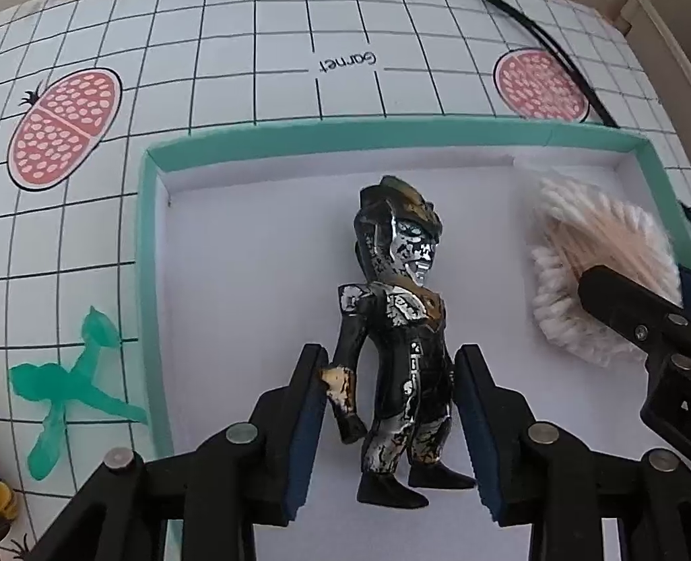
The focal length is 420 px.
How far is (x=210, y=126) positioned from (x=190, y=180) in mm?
35

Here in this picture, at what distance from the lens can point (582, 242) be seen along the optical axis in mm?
143

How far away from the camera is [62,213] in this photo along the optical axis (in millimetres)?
146

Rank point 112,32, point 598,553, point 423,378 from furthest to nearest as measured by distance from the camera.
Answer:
1. point 112,32
2. point 423,378
3. point 598,553

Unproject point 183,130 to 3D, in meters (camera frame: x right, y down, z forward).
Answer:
(-0.072, -0.063, 0.163)

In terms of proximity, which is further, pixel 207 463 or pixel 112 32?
pixel 112 32

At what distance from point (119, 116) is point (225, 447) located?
0.519 feet

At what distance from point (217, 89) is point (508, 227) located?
0.14 m

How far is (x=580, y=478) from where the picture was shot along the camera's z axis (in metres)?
0.06

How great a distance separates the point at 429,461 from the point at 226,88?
172 mm

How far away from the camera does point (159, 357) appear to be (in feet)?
0.43

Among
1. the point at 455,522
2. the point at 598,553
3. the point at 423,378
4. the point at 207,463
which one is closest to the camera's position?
the point at 598,553

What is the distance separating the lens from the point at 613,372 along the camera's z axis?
153mm

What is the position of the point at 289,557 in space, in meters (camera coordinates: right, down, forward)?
(-0.022, 0.099, 0.123)

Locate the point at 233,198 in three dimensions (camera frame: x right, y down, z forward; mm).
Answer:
(-43, -31, 152)

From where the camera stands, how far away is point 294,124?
134 mm

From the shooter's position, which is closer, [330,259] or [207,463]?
[207,463]

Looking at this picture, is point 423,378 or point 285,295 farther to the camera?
point 285,295

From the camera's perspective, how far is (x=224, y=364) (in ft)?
0.45

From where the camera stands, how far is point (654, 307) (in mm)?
108

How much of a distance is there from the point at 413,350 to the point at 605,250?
91 mm

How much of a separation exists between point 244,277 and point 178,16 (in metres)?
0.15

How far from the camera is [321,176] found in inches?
6.19
